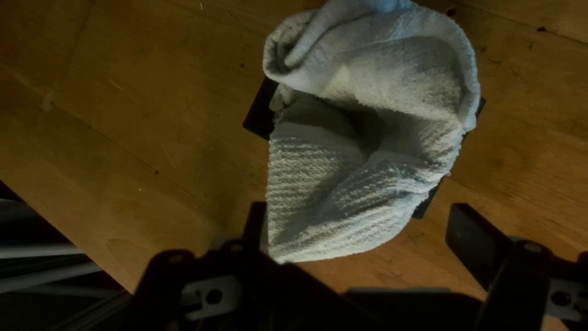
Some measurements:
Relative to the camera, pixel (x=66, y=102) is deeper than the towel at (x=317, y=179) by 27.9 centimetres.
Measured from the camera, the farther of pixel (x=533, y=51) and the box at (x=259, y=111) is pixel (x=533, y=51).
Between pixel (x=104, y=82) and pixel (x=511, y=191), the lens is nearest to pixel (x=511, y=191).
Measured from the camera, pixel (x=115, y=63) is 46.1 centimetres away.
Going straight from pixel (x=511, y=191) to pixel (x=66, y=102) covers 56.3 centimetres.
Looking at pixel (x=37, y=118) and pixel (x=353, y=172), the camera sits closer to pixel (x=353, y=172).
